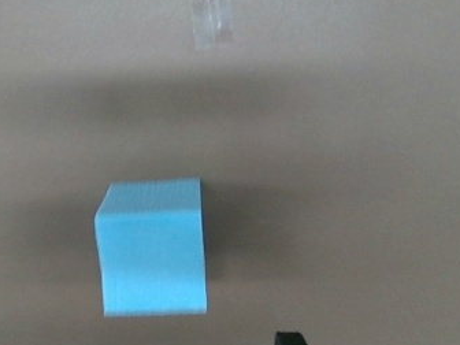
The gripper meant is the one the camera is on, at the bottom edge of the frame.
Query: Advance the TCP 19 centimeters along its approach direction: would it remain short of the blue block at pixel column 147, row 221? True or false?
Result: False.
